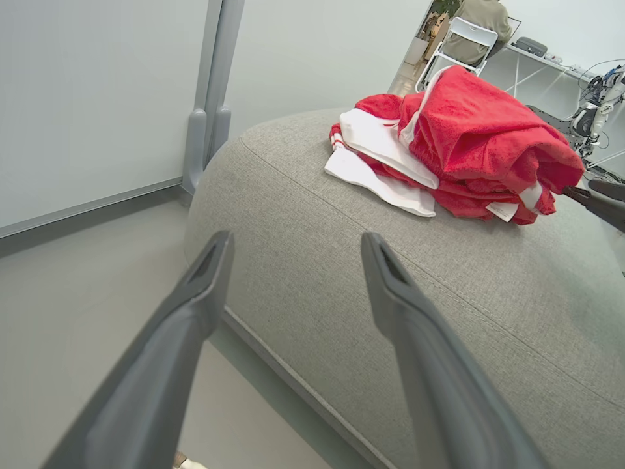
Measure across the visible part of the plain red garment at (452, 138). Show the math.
Actual size ≈ 23.1 cm
Edges: (376, 95), (552, 196)
Apparent size = √((552 − 376)² + (196 − 95)²) = 203 px
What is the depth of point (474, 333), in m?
0.274
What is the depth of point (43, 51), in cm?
38.6
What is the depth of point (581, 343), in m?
0.265
